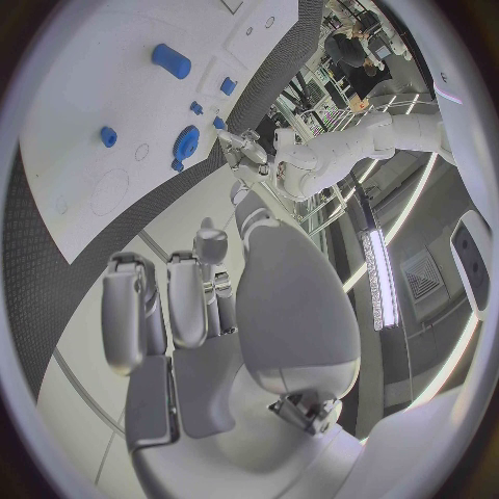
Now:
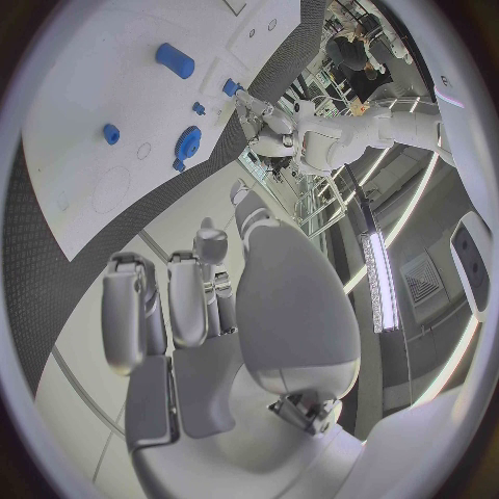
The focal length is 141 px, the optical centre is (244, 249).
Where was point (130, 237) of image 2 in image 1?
[130, 238]
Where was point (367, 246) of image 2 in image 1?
[367, 244]
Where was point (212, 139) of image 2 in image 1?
[211, 138]
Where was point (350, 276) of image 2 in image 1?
[350, 273]
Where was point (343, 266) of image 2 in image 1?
[343, 263]
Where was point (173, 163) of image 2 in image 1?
[171, 163]
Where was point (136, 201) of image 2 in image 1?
[135, 202]
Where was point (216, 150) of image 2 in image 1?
[215, 149]
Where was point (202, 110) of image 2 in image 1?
[200, 110]
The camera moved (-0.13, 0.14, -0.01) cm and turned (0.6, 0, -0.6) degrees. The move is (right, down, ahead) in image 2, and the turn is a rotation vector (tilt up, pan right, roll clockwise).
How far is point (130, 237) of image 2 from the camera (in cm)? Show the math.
In image 1: (130, 238)
Lens distortion: too large to triangulate
Depth ≈ 27.5 cm
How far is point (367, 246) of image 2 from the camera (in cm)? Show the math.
In image 1: (367, 244)
Lens distortion: too large to triangulate
Depth ≈ 51.2 cm
